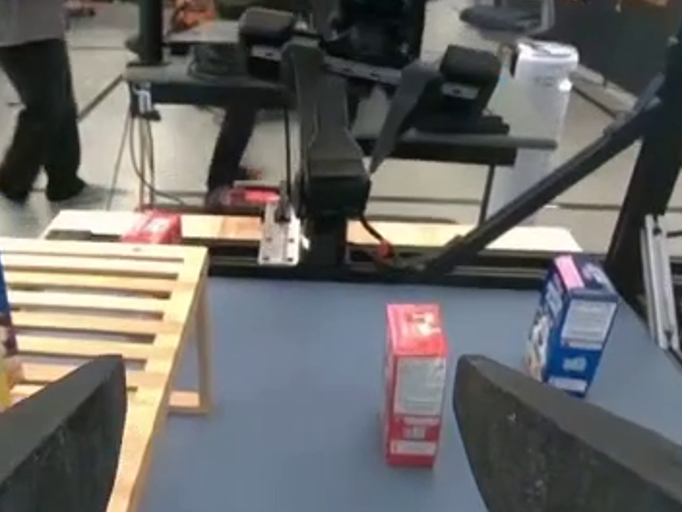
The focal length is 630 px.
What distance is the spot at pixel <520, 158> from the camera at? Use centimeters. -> Somewhere near 127.0 centimeters.
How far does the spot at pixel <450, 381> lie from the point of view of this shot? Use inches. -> The camera is 25.2 inches from the spot at pixel <450, 381>.
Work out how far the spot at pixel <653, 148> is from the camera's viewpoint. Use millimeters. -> About 737 millimeters from the camera.
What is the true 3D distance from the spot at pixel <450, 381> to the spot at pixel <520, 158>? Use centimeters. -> approx 73.8 centimeters
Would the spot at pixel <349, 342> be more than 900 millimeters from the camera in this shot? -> No
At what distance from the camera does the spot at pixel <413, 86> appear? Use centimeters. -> Depth: 44.6 centimeters.
